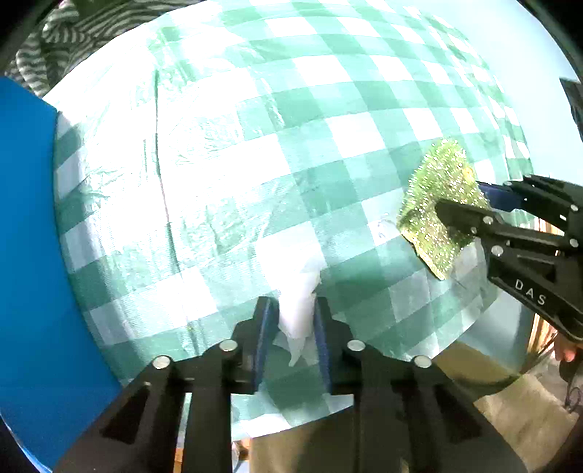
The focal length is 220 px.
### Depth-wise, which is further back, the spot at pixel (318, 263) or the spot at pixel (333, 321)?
the spot at pixel (318, 263)

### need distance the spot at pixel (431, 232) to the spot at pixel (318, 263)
85 millimetres

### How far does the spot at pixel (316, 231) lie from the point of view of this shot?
129 millimetres

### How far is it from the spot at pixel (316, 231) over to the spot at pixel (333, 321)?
55 millimetres

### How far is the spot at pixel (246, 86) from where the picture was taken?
118 millimetres

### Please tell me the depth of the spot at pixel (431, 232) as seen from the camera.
134 millimetres

